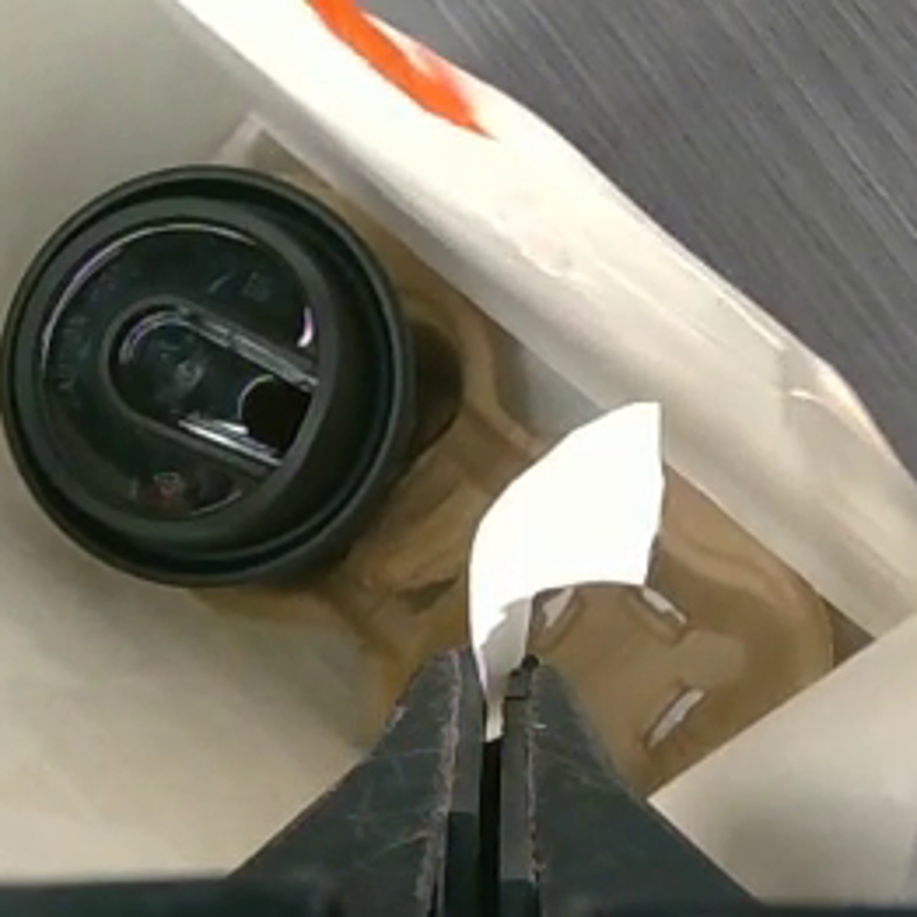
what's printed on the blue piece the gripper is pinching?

The piece in the gripper is white, not blue, and no printing is visible on it.

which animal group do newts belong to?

Amphibians

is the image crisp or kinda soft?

It's a bit soft and blurry, with the brightest white areas washed out.

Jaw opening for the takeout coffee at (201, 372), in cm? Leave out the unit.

8.5

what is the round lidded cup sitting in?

It's sitting in a brown molded carrier.

